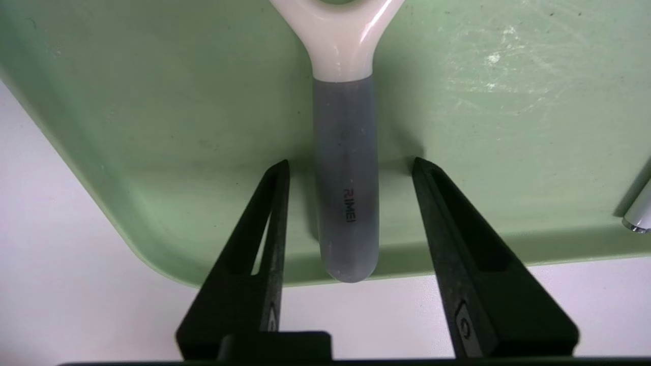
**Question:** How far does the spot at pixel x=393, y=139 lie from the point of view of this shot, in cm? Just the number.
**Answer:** 11.3

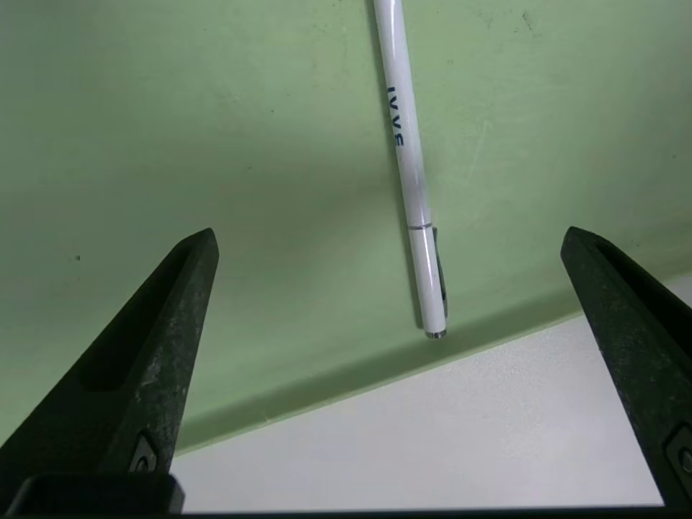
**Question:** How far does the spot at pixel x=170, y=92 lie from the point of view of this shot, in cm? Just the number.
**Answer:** 15.8

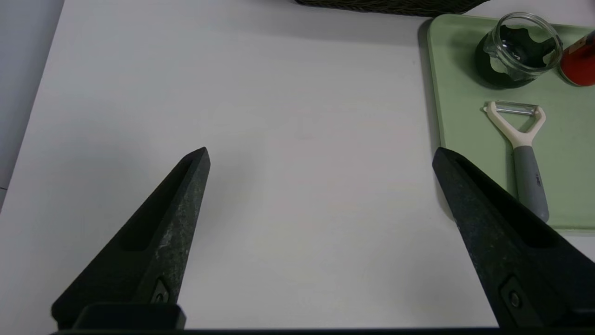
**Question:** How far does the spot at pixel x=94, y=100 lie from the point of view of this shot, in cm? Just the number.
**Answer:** 30.9

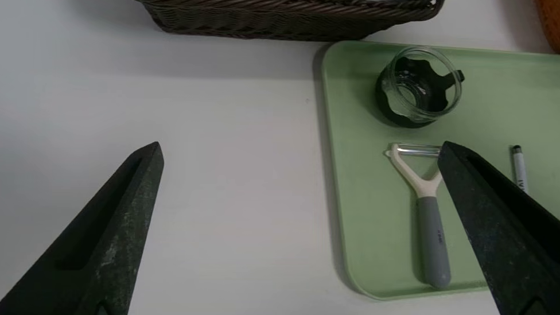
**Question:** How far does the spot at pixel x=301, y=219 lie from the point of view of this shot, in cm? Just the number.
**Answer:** 34.8

